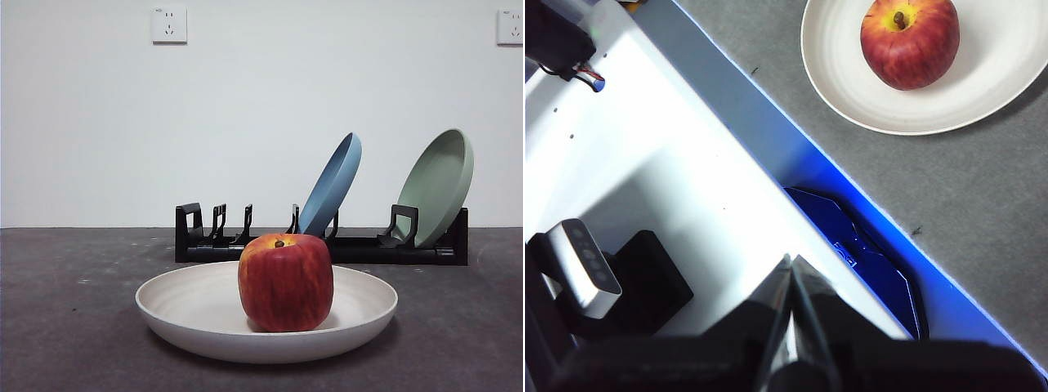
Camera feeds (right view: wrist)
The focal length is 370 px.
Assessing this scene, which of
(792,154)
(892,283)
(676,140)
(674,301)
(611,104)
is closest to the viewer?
(674,301)

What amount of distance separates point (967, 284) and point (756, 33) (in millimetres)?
300

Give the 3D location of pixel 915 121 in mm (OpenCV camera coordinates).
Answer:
(99, -60, 299)

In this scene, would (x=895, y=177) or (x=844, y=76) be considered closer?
(x=895, y=177)

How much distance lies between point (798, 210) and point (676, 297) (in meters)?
0.140

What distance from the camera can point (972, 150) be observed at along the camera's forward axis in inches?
11.29

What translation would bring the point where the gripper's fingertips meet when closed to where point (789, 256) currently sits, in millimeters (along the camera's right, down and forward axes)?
(-3, 28, 188)

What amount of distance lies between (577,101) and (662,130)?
5.49 inches

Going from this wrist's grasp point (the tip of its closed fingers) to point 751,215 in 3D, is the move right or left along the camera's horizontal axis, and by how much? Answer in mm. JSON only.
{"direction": "left", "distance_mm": 39}

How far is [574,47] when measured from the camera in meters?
0.421

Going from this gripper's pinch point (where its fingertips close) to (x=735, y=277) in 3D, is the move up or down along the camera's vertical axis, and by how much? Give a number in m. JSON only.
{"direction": "down", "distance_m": 0.050}

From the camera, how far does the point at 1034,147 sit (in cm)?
27.3

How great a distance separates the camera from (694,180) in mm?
368

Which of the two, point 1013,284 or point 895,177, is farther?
point 895,177

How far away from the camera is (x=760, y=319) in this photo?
87mm

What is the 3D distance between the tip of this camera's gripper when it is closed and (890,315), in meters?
0.192

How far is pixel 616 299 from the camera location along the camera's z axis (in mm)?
295

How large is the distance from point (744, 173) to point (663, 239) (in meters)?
0.108

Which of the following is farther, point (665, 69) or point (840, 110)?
point (665, 69)

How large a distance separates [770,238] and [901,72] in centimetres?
17.3

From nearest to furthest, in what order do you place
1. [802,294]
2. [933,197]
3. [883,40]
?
[802,294] < [883,40] < [933,197]

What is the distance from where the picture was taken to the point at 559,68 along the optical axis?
427 mm

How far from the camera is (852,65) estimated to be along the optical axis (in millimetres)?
328

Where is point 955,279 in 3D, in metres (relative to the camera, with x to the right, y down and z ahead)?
(0.121, 0.063, 0.275)

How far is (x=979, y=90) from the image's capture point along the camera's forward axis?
287 millimetres

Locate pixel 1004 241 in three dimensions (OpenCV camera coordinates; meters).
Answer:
(0.154, 0.034, 0.269)

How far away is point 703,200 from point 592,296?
0.126 m
